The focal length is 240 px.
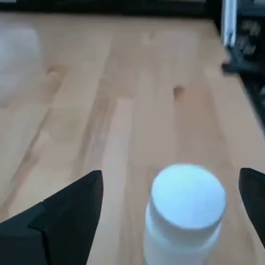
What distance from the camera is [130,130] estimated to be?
0.243 meters

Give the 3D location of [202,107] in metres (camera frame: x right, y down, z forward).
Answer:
(0.080, -0.028, 0.268)

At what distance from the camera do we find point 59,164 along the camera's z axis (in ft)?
0.702

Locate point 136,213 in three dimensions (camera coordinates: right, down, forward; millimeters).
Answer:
(3, 61, 178)

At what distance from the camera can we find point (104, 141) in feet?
0.764

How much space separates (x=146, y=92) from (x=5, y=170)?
170mm

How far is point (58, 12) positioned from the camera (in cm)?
48.7

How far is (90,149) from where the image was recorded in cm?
22.5

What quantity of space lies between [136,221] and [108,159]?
0.064m

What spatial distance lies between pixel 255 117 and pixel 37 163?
8.93 inches

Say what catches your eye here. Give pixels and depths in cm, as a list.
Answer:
- bottle [186,213]: 10.4 cm

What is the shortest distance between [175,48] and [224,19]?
0.109 metres

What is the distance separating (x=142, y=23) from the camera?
455mm

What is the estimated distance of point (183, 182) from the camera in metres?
0.116

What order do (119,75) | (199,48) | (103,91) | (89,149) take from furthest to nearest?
(199,48) > (119,75) > (103,91) > (89,149)

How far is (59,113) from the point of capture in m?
0.265

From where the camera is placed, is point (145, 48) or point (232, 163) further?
point (145, 48)

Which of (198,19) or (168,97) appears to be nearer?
(168,97)
